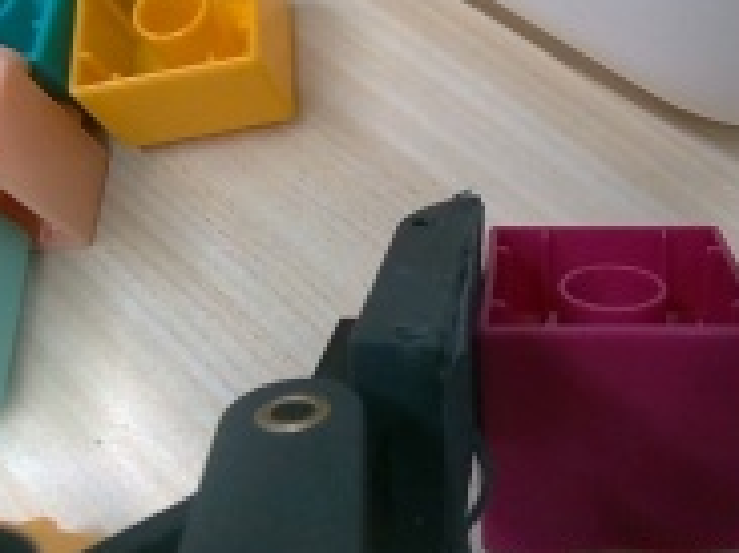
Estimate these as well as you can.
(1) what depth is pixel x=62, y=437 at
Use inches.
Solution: Estimated at 6.1 in.
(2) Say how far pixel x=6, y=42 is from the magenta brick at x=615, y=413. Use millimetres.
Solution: That's roughly 131 mm.
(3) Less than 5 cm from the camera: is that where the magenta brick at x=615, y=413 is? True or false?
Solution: False
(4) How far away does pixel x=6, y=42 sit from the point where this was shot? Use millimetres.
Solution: 168 mm.
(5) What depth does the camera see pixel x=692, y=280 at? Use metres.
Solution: It's 0.104 m away.
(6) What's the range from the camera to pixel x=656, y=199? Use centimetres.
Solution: Somewhere near 14.4 cm.
